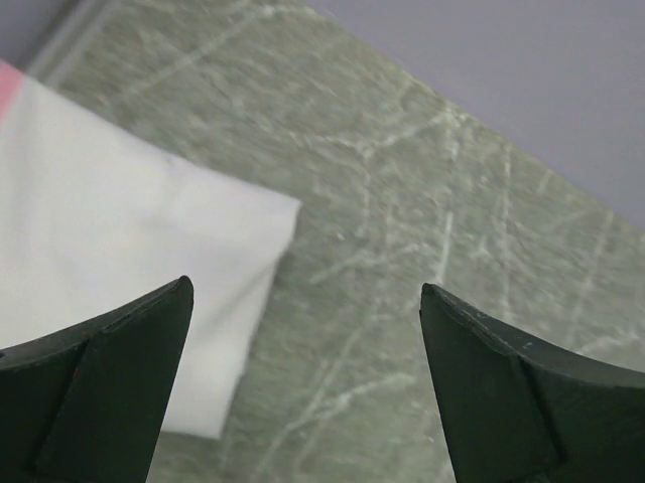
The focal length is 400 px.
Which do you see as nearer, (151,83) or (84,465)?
(84,465)

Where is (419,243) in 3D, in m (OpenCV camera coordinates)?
(0.126, -0.001, 0.502)

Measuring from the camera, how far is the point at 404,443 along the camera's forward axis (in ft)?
1.436

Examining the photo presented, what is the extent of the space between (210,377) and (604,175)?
2.129ft

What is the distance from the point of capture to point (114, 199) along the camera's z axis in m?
0.307

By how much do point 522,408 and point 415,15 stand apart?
0.524 m

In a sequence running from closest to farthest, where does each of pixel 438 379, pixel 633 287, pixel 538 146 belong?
pixel 438 379 → pixel 538 146 → pixel 633 287

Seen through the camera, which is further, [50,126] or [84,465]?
[50,126]

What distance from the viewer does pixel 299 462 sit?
15.37 inches

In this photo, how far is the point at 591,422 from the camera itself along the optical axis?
0.181 ft

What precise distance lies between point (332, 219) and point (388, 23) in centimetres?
27.1

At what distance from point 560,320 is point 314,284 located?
0.388m

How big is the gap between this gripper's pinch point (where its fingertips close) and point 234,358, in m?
0.192

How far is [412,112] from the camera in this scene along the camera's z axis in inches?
21.44

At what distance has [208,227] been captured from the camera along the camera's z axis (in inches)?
12.70

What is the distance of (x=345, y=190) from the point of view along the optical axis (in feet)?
1.562

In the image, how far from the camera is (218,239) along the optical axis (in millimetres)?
324

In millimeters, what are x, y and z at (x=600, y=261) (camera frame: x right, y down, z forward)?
(454, 28, 634)

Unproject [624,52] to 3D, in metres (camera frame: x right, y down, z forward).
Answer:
(0.342, -0.216, 0.441)

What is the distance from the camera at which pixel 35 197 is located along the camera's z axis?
287 millimetres

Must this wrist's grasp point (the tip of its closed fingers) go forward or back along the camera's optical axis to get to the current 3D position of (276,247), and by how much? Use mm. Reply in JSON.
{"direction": "forward", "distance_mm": 187}

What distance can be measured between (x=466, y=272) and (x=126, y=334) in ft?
1.596

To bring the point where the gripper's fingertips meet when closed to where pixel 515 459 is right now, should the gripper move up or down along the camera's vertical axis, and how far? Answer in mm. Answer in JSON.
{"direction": "down", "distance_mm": 25}

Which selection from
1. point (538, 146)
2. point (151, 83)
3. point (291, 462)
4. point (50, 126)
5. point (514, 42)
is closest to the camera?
point (50, 126)

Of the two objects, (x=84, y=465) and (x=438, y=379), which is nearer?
(x=84, y=465)

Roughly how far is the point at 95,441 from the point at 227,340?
0.753 feet

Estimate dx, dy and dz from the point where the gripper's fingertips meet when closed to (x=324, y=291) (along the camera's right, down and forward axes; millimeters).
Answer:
(9, 35, 289)
